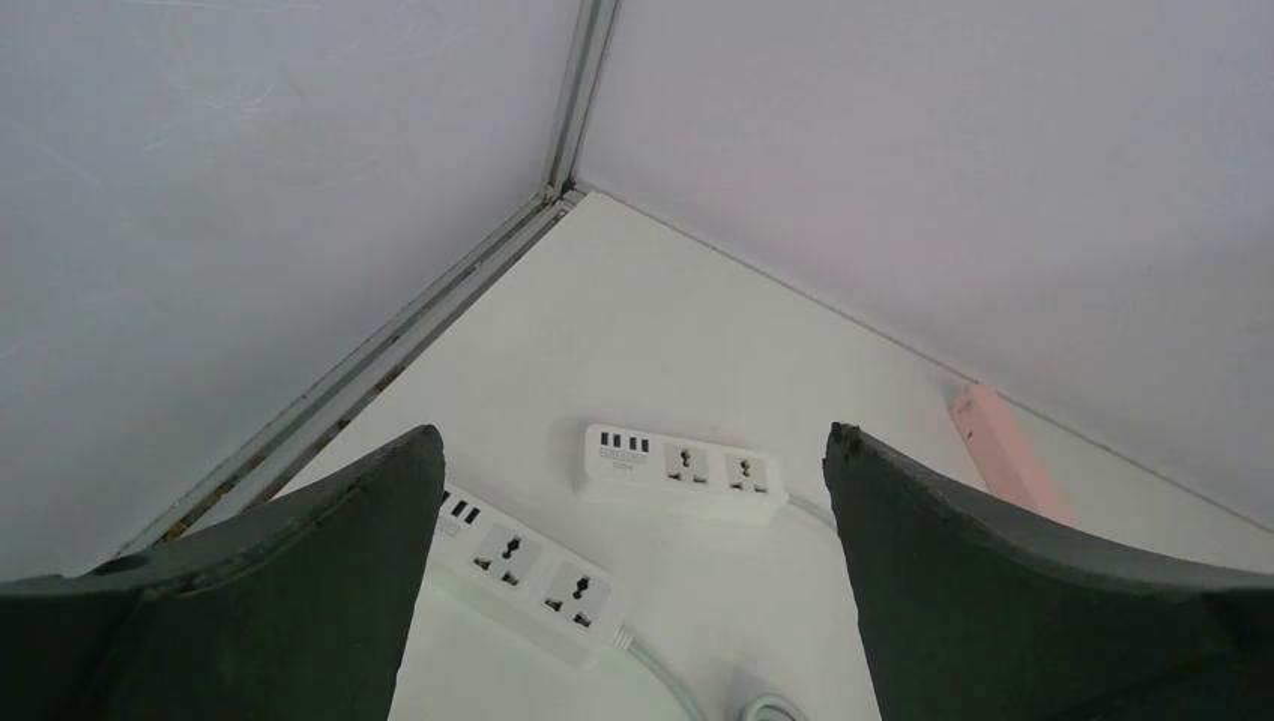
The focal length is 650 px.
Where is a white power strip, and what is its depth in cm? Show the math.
Location: (657, 472)
Opposite edges: (585, 461), (786, 489)
Size in the image = √((786 − 585)² + (489 − 461)²) = 203 px
Physical size ≈ 15.6 cm
Distance from the camera = focal length × physical size / size in the image = 650 × 15.6 / 203 = 50.0 cm
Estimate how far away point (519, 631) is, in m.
0.39
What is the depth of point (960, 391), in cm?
69.9
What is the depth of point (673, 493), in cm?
46.4
